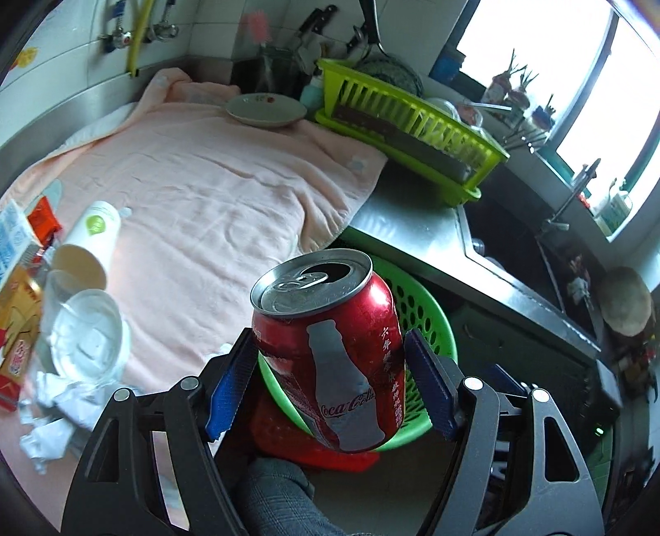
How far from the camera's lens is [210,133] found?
1.247ft

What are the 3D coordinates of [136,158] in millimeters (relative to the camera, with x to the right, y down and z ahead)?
(-317, -176, 294)

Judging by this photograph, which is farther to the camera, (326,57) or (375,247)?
(326,57)

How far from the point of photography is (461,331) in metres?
0.452

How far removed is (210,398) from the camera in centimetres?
6.8

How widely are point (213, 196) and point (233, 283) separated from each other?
13.6 centimetres

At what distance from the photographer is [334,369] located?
0.088m

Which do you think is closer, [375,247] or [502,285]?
[375,247]

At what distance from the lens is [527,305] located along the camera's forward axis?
0.405 metres

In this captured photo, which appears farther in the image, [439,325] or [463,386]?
[439,325]

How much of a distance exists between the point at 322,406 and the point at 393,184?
460 millimetres

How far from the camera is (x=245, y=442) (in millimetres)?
360

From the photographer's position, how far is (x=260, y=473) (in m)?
0.244

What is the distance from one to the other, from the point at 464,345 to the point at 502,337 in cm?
8.9

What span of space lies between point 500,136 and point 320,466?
3.225ft

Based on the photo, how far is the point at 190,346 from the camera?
0.185m

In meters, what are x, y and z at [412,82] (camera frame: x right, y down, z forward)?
(0.172, -0.393, 0.419)

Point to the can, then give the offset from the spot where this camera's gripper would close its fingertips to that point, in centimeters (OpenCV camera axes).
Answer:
(330, 351), offset (0.0, -0.5, -4.4)

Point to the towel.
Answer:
(214, 194)
